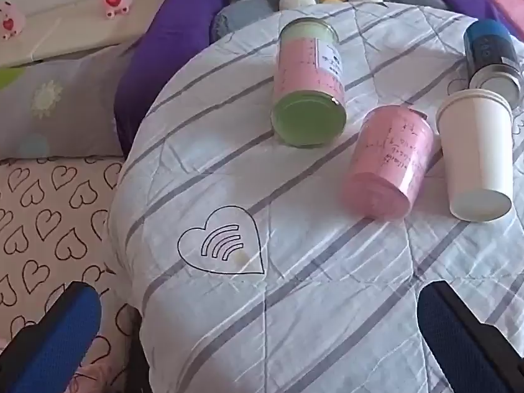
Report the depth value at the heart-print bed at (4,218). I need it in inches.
It's 35.5 in away.

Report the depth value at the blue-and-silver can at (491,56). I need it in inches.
It's 12.9 in away.

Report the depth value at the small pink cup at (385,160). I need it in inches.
It's 10.3 in away.

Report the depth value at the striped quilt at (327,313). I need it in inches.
It's 9.8 in away.

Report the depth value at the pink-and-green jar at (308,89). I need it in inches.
It's 12.1 in away.

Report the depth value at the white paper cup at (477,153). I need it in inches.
It's 10.2 in away.

